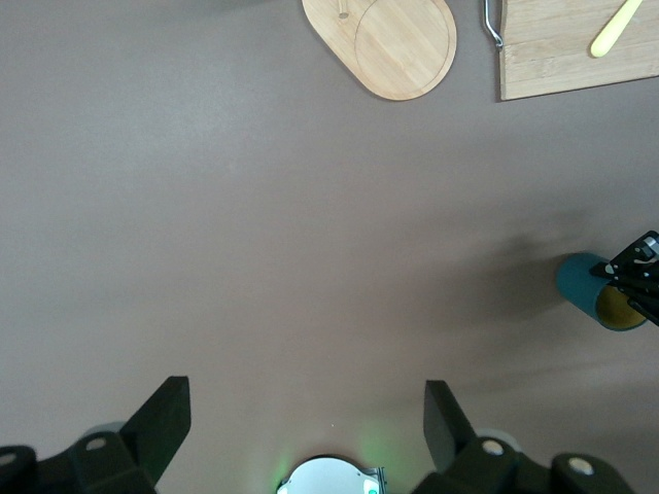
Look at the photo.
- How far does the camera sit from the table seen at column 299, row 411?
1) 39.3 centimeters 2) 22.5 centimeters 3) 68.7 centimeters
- 3
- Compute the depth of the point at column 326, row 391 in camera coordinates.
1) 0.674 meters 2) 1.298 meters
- 1
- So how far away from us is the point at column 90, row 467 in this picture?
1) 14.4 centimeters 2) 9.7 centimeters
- 2
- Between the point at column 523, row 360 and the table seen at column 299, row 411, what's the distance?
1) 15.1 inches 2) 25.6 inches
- 1
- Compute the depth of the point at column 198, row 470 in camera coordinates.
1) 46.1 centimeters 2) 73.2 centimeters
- 2
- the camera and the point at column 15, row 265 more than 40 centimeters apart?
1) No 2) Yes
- 2
